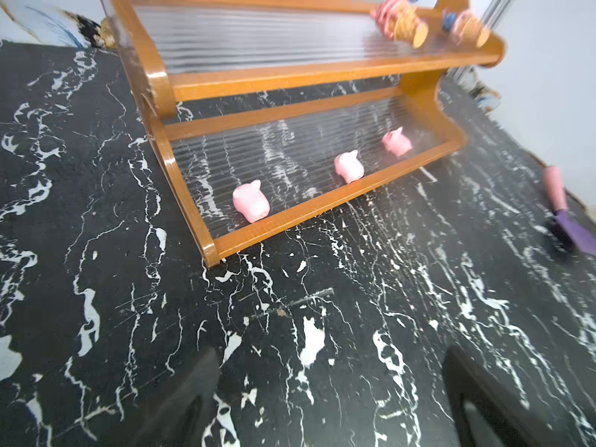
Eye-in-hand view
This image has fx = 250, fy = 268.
Find the gripper displacement, left-right and up-down in the camera view, that aligns it with the plain pink pig-like toy located at (395,142). Give it in centimetres. 10.5 cm right and 0.8 cm up.
In image terms, is the pink pig located at (251,203) left of the end effector? (Y/N) Y.
Forward gap along the tool axis between gripper tips and the pink pig located at (251,203)? Give it in centimetres. 18.0 cm.
